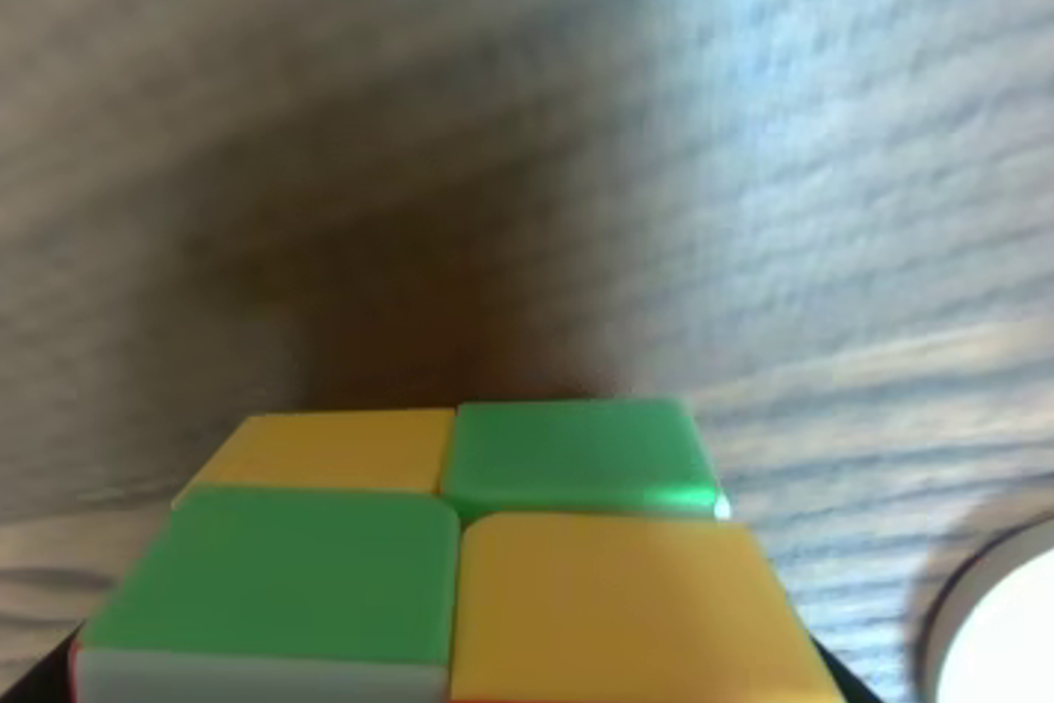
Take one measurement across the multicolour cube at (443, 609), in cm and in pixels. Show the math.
Real size ≈ 5.0 cm
Opposite edges: (104, 609), (792, 609)
Size in pixels = 792 - 104 = 688 px
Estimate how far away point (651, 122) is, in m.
0.122
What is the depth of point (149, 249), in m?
0.133
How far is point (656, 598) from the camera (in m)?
0.071
